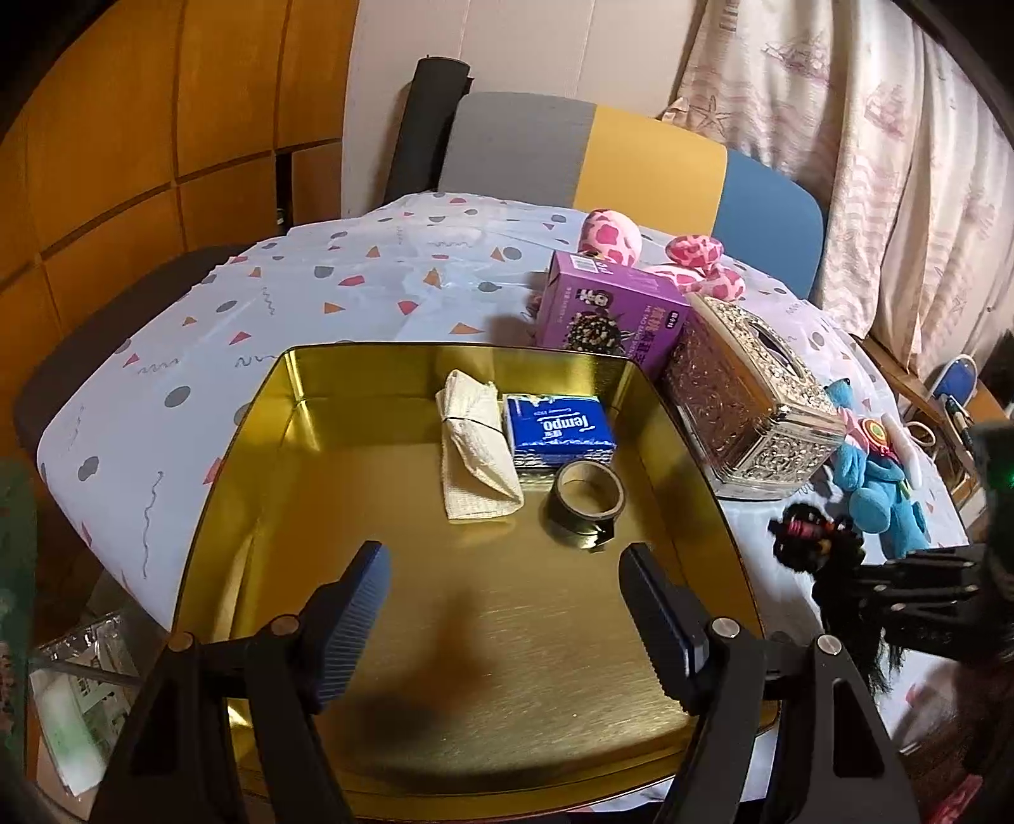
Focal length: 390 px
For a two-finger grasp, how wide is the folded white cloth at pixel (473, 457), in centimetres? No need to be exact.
About 4 centimetres, judging by the image.
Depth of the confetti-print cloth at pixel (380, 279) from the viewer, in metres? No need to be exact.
The confetti-print cloth at pixel (380, 279) sits about 0.45 metres away.
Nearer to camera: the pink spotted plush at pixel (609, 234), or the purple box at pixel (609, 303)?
The purple box sits closer.
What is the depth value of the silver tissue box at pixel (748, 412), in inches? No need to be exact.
That's 9 inches.
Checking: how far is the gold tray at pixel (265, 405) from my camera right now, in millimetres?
I'd estimate 227 millimetres.
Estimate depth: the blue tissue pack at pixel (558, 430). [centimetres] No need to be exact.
It's about 26 centimetres away.
